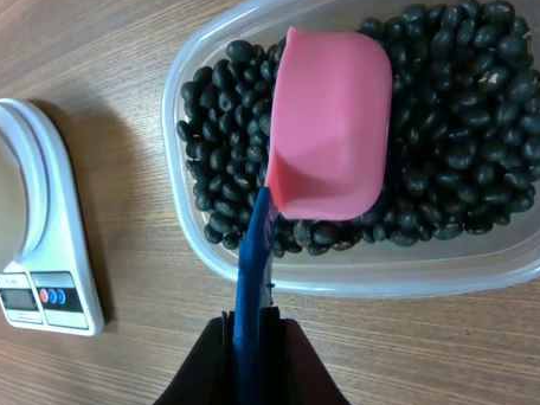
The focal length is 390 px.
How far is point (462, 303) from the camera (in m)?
0.193
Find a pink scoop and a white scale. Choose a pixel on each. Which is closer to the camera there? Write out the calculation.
Pink scoop: at (332, 102), depth ≈ 12.7 cm
White scale: at (44, 287), depth ≈ 35.0 cm
Compare the depths: 12.7 < 35.0
Closer: pink scoop
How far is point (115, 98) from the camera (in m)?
0.300
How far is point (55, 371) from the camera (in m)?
0.402
